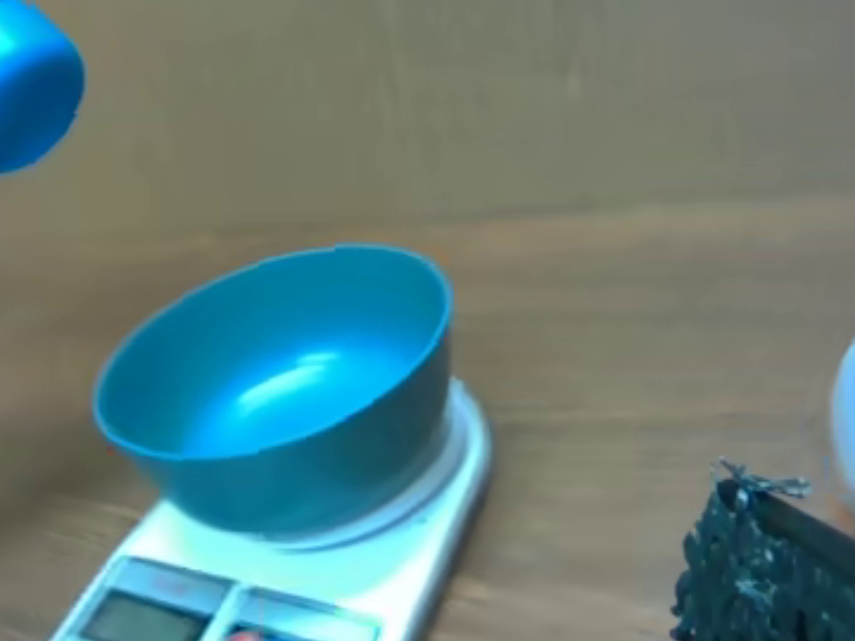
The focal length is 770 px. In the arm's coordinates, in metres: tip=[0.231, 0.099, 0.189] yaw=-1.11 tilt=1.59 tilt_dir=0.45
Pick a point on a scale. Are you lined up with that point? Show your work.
Scale: at (205, 594)
Going straight down, the gripper lands: below the picture
Offset right in the picture ~ -0.107 m
Offset up in the picture ~ 0.168 m
Picture right, in the arm's axes = (cos(yaw), sin(yaw)) = (cos(-1.11), sin(-1.11)) = (0.445, -0.896)
Picture up, in the arm's axes = (-sin(yaw), cos(yaw)) = (0.896, 0.445)
Move = offset right * picture right + offset up * picture up = -0.107 * (0.445, -0.896) + 0.168 * (0.896, 0.445) = (0.103, 0.171) m
New position = tip + move = (0.231, 0.099) + (0.103, 0.171) = (0.334, 0.270) m
Length of the move = sqrt(0.103**2 + 0.171**2) = 0.200 m
Lined up (within 0.02 m)? 0.200 >= 0.02, so no
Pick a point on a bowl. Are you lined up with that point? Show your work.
Bowl: at (269, 404)
Going straight down, the gripper lands: below the picture
Offset right in the picture ~ -0.080 m
Offset up in the picture ~ 0.272 m
Picture right, in the arm's axes = (cos(yaw), sin(yaw)) = (cos(-1.11), sin(-1.11)) = (0.445, -0.896)
Picture up, in the arm's axes = (-sin(yaw), cos(yaw)) = (0.896, 0.445)
Move = offset right * picture right + offset up * picture up = -0.080 * (0.445, -0.896) + 0.272 * (0.896, 0.445) = (0.208, 0.193) m
New position = tip + move = (0.231, 0.099) + (0.208, 0.193) = (0.439, 0.292) m
Length of the move = sqrt(0.208**2 + 0.193**2) = 0.284 m
Lined up (within 0.02 m)? 0.284 >= 0.02, so no
